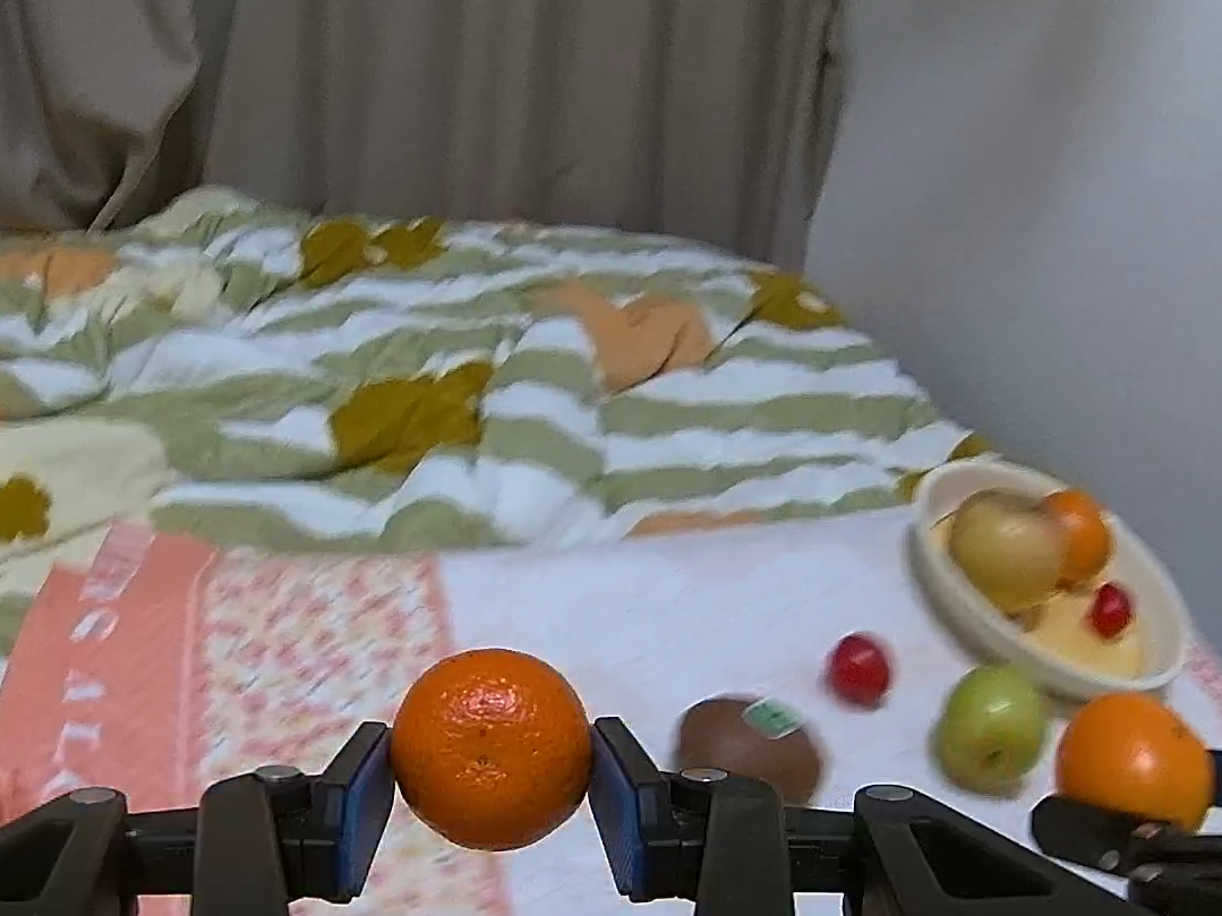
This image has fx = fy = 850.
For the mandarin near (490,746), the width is 3.4 cm.
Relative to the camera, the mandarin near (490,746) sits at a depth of 13.3 cm.
